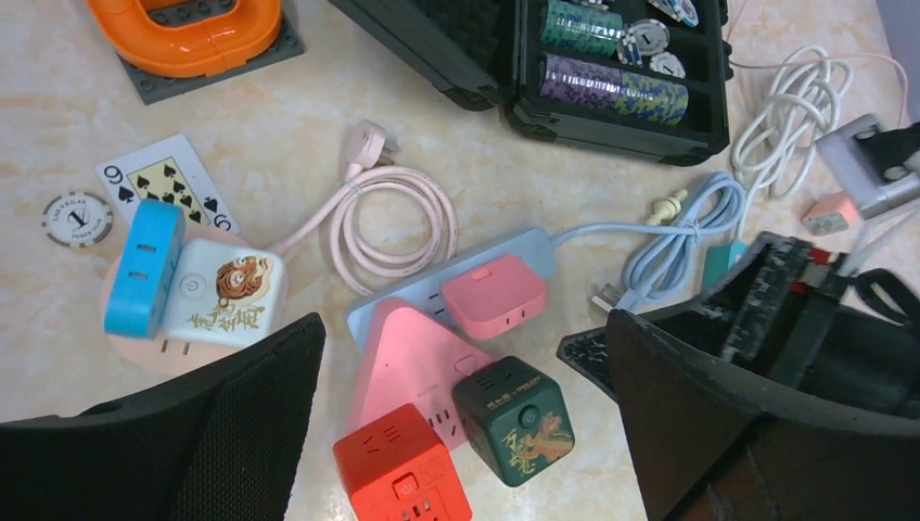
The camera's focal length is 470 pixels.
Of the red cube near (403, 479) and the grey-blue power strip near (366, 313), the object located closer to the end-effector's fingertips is the red cube.
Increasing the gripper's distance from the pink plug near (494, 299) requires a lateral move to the left.
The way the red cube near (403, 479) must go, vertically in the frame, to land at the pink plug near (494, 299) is up.
